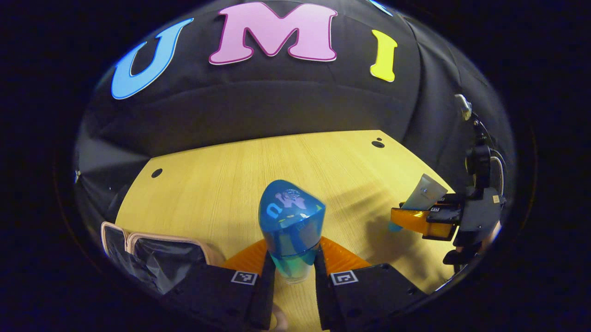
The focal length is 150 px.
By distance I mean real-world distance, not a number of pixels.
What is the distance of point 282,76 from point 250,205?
0.40 metres

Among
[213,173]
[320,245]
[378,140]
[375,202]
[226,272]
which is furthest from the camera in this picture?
[378,140]

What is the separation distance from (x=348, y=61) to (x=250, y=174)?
0.51m

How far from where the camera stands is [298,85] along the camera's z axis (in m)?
0.39

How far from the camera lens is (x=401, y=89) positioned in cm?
46.6

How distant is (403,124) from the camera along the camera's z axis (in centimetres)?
63.2

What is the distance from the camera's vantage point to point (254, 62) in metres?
0.29

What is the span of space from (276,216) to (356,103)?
565mm

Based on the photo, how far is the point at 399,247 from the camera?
20.8 cm

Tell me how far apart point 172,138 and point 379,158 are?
2.464ft

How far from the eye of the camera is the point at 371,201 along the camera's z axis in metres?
0.32

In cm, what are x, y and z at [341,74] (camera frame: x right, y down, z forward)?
(14.2, -35.1, 38.3)

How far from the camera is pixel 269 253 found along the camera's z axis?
0.328ft

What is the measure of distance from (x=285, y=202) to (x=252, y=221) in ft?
0.72

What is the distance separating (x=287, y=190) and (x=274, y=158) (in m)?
0.36

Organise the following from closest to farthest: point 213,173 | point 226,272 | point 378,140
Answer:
point 226,272, point 213,173, point 378,140

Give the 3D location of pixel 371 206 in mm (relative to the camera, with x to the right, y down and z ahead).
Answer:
(165, 97, 302)

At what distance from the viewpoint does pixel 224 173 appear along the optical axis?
38.4 cm

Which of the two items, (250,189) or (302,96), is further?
(302,96)

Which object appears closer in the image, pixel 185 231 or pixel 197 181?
pixel 185 231

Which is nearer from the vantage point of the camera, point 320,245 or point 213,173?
point 320,245

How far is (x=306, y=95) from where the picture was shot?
1.387 feet

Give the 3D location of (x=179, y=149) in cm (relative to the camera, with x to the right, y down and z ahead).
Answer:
(-46.3, -8.8, 44.0)
